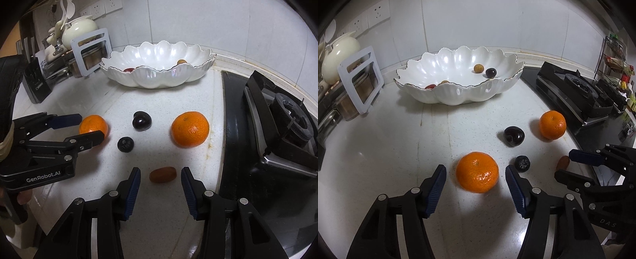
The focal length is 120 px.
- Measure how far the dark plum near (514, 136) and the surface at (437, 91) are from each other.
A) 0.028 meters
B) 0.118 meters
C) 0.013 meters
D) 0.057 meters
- B
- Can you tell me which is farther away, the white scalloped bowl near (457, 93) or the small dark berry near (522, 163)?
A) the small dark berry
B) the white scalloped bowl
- B
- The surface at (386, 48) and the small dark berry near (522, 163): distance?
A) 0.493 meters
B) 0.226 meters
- A
